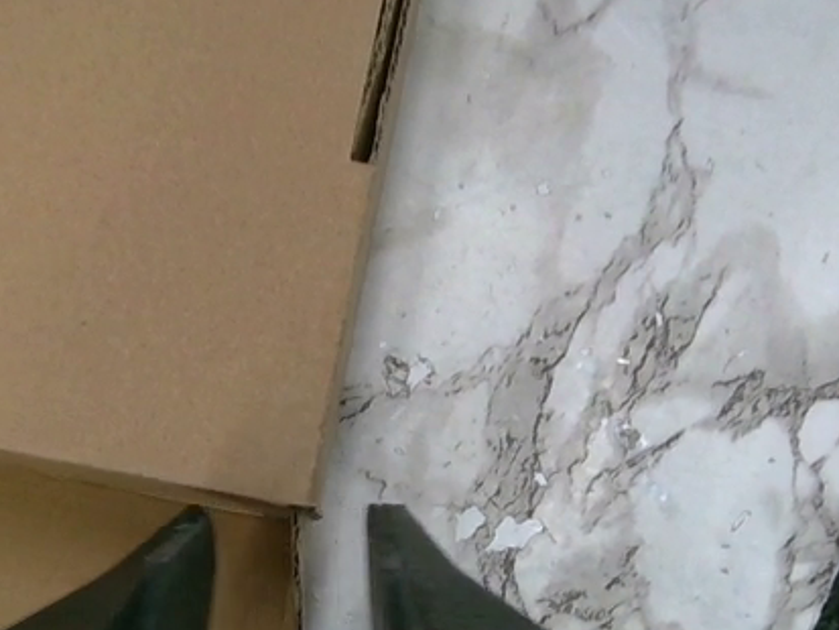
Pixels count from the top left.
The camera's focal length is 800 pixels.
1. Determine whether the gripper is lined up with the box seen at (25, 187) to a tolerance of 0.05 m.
no
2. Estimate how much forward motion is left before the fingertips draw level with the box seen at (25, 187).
Roughly 38 mm ahead of the tips.
